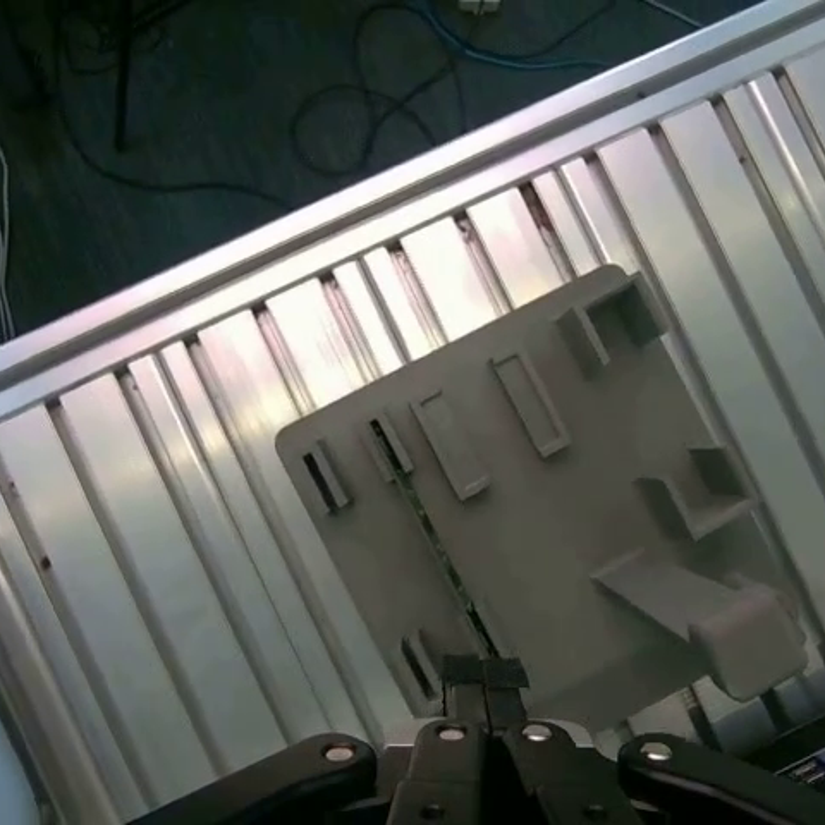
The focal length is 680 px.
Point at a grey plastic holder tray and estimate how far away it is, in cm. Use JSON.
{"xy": [569, 476], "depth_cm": 35.5}
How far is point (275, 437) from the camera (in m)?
0.35
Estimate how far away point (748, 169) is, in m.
0.38
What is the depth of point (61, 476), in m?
0.36
